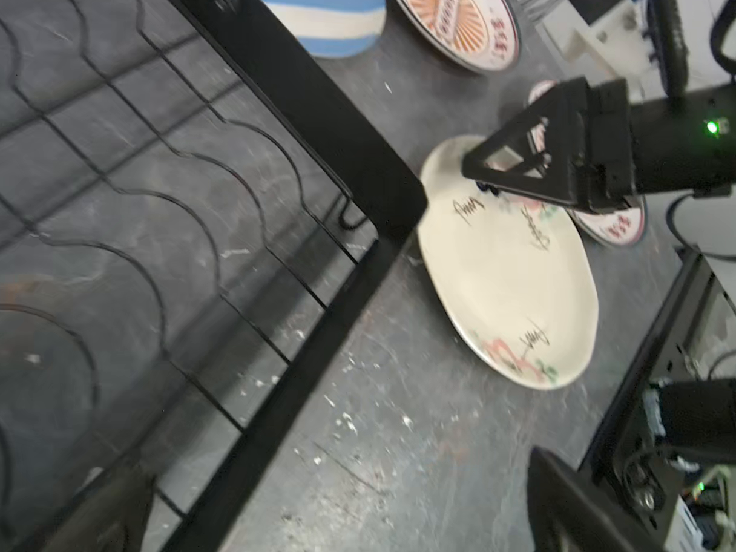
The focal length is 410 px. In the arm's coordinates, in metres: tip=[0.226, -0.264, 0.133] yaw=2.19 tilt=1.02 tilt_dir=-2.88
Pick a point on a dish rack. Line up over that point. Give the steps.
Dish rack: pixel (91, 216)
Spot straight below the gripper: (212, 455)
Gap right in the picture ≈ -0.073 m
Gap up in the picture ≈ 0.097 m
Picture right, in the arm's axes = (cos(yaw), sin(yaw)) = (cos(2.19), sin(2.19)) = (-0.580, 0.814)
Picture up, in the arm's axes = (-sin(yaw), cos(yaw)) = (-0.814, -0.580)
Move = gap right × picture right + gap up × picture up = -0.073 × (-0.580, 0.814) + 0.097 × (-0.814, -0.580) = (-0.037, -0.116) m
Target = tip + move = (0.226, -0.264) + (-0.037, -0.116) = (0.189, -0.380) m
Length of the move = √((-0.037)² + (-0.116)²) = 0.122 m
Lined up already (within 0.02 m)? 0.122 ≥ 0.02, so no
